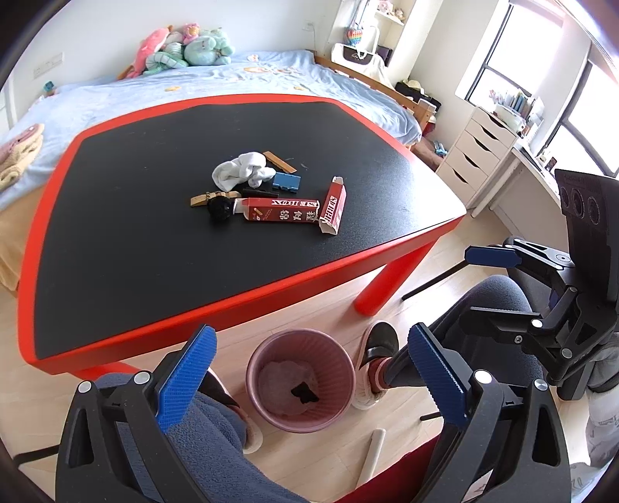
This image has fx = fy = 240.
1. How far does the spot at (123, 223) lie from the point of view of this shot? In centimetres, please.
Roughly 19.8 centimetres from the viewpoint.
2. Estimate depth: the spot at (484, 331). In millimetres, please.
The camera is 107 millimetres from the spot at (484, 331).
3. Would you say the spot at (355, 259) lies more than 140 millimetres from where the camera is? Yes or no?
Yes
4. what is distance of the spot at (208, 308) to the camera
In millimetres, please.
Maybe 179 millimetres.
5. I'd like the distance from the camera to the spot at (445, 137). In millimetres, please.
Estimated at 1769 millimetres.
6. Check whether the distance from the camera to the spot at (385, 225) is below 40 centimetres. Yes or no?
Yes
